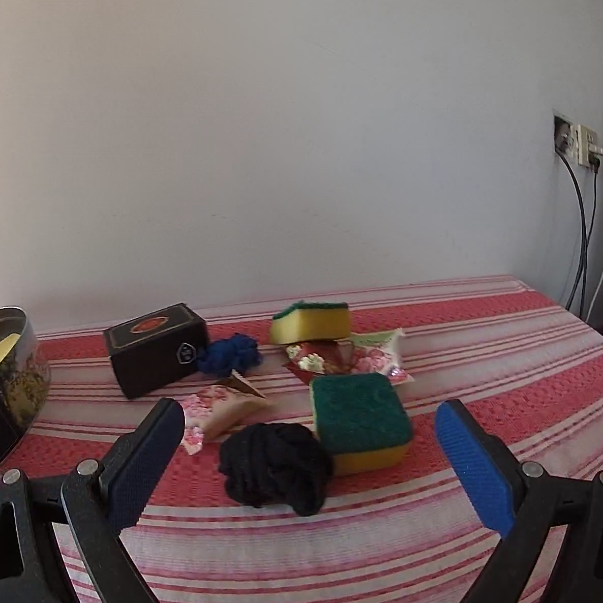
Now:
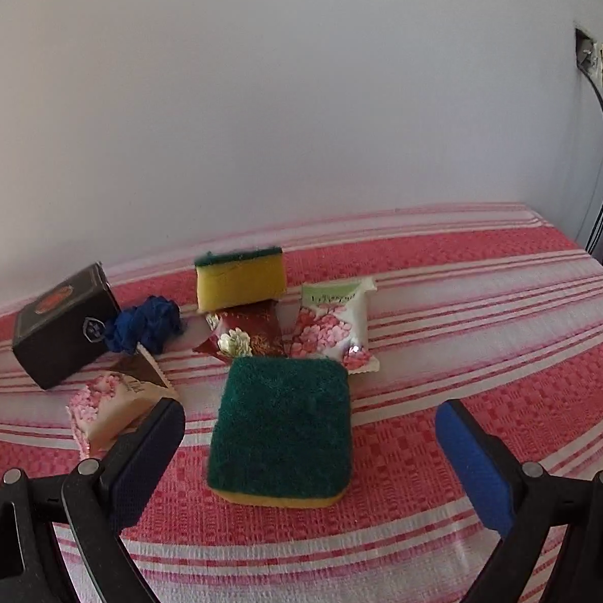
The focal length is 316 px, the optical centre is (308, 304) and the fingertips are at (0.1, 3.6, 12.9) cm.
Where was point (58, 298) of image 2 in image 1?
[154, 324]
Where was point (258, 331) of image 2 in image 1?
[328, 357]
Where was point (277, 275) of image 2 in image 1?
[345, 322]
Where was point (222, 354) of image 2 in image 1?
[304, 371]
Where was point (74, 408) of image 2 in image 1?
[184, 409]
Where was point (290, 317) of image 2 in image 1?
[347, 352]
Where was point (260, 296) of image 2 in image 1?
[332, 334]
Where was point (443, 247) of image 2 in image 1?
[448, 310]
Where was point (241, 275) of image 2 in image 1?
[321, 319]
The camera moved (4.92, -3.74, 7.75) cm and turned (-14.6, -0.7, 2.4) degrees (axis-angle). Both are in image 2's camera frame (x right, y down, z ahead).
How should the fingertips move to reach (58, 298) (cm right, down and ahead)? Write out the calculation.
Match in image 1: (154, 324)
Lens distortion: too large to triangulate
Estimated depth ≈ 17.8 cm
Right of the camera ≈ -18.3 cm
Down from the camera ≈ -0.4 cm
From the fingertips = (right, down, depth) − fingertips = (-18.3, -0.4, 17.8) − (0.1, 3.6, 12.9) = (-18.4, -4.0, 4.9) cm
Between the fingers? no
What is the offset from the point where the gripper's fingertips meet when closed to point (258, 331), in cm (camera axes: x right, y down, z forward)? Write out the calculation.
Match in image 1: (328, 357)
Lens distortion: small
Corrected for the turn = (328, 357) rotated by (14.6, 0.7, -2.4) degrees = (332, 275)
Parallax in x = 332 − 258 = 74 px
Pixels from centre = 332 − 308 = 24 px
Depth = (focal length × move right − pixels from centre × move ahead) ÷ parallax = (316 × 4.92 − 24 × 7.75) ÷ 74 = (1554.72 − 186) ÷ 74 = 1368.72 ÷ 74 = 18.5 cm
Right of the camera = (x − centre x) × depth ÷ focal length = (258 − 308) × 18.5 ÷ 316 = -2.9 cm
Down from the camera = (y − centre y) × depth ÷ focal length = (331 − 304) × 18.5 ÷ 316 = 1.6 cm
From the fingertips = (right, down, depth) − fingertips = (-2.9, 1.6, 18.5) − (0.1, 3.6, 12.9) = (-3.0, -2.0, 5.6) cm
Between the fingers? no
